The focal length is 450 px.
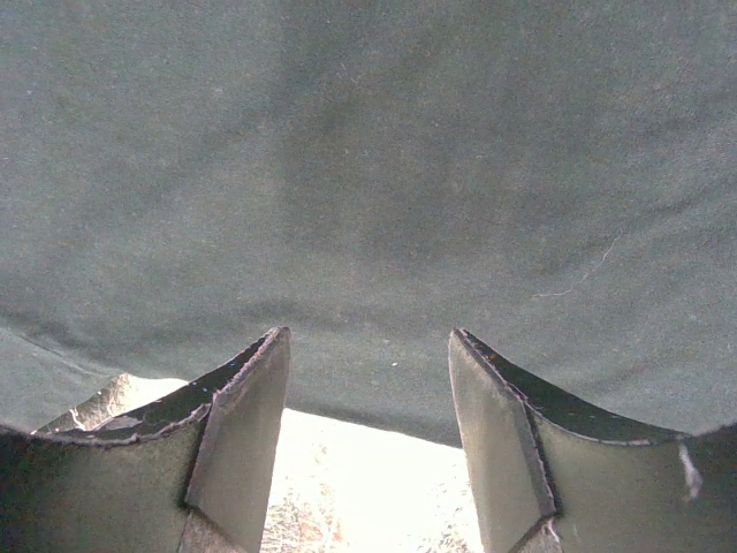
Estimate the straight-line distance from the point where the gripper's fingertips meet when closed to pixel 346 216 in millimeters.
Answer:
54

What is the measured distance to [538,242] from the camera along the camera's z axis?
0.167 m

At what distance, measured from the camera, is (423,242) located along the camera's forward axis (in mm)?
176

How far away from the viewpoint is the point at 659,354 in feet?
0.586

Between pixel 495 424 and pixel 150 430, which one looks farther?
pixel 495 424

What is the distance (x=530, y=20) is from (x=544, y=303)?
0.100 metres

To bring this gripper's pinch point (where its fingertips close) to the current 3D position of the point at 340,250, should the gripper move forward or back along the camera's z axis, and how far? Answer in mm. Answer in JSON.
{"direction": "forward", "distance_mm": 35}

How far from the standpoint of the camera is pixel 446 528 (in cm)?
25.3

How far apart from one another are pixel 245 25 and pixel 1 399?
27.9 cm

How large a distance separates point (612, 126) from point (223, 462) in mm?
148

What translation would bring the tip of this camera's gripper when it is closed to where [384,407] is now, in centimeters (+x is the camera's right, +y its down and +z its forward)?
(0.7, 4.2, 7.1)

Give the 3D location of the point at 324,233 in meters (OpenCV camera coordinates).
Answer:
(-0.020, -0.019, 0.182)

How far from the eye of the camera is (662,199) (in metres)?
0.152

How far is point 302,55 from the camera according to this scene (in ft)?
0.503

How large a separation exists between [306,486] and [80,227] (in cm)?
18.1

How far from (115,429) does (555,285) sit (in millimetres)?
153

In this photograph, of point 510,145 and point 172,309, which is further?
point 172,309

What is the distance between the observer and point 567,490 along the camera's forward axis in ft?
0.201

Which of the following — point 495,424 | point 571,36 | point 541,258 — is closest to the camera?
point 495,424

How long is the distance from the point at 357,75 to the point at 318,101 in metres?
0.017

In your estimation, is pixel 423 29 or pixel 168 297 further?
pixel 168 297

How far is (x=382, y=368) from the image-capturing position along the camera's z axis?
0.208m

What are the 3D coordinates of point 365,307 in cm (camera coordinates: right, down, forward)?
(-0.3, 1.1, 19.4)

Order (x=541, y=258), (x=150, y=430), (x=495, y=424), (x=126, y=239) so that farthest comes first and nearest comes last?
(x=126, y=239)
(x=541, y=258)
(x=495, y=424)
(x=150, y=430)

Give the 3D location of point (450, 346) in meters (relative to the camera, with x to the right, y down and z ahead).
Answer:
(0.027, 0.022, 0.157)

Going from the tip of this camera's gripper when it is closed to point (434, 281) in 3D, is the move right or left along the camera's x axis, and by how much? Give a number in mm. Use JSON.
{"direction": "right", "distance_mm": 27}

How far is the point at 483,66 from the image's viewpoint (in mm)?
144
